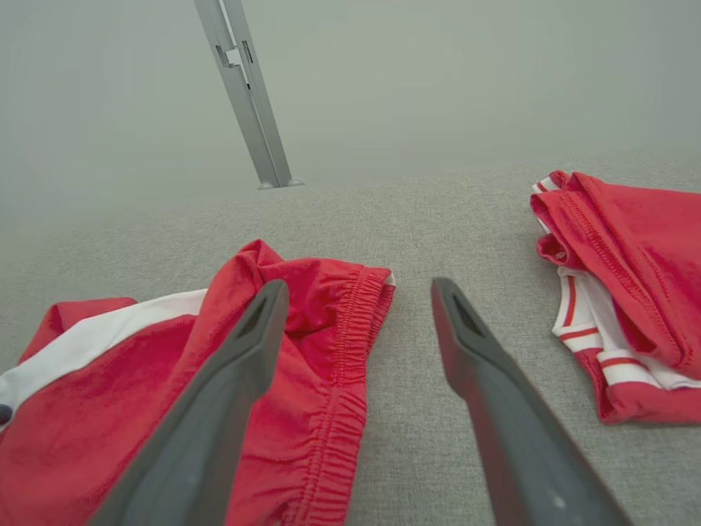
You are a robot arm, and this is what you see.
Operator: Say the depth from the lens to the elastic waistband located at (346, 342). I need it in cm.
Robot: It's roughly 20.3 centimetres from the lens.
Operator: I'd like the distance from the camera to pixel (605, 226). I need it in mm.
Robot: It's 226 millimetres away.
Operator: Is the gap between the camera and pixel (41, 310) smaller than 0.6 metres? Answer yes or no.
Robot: Yes
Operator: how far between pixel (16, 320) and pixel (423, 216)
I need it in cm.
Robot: roughly 38.2 centimetres
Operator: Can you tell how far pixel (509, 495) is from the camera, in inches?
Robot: Close to 2.5 inches.
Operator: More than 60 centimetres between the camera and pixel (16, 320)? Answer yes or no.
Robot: No
